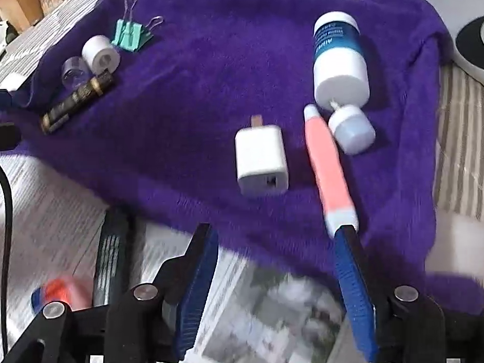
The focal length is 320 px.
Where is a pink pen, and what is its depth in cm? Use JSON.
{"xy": [329, 162], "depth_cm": 17.7}
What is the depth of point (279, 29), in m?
0.265
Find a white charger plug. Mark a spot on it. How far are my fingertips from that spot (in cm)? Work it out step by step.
Where the fingertips would meet: at (279, 239), depth ~ 12.9 cm
White charger plug: at (261, 161), depth ~ 16.4 cm
Forward = object depth - fingertip depth = 16.4 - 12.9 = 3.5 cm
Right of the fingertips ~ -0.9 cm
Down from the fingertips ~ -3.2 cm
Straight-line distance = sqrt(forward**2 + right**2 + down**2) = sqrt(3.5**2 + (-0.9)**2 + (-3.2)**2) = 4.8 cm
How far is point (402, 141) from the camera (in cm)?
18.2
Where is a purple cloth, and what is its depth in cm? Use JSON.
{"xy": [219, 70], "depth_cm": 24.4}
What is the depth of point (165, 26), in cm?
28.9
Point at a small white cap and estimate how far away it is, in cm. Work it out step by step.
Position in the image: (351, 129)
Edge pixels: (340, 108), (364, 150)
Size in pixels = sqrt((364 - 340)**2 + (150 - 108)**2) = 48 px
Actual size ~ 2.9 cm
Distance = focal length * actual size / size in pixels = 320 * 2.9 / 48 = 19.3 cm
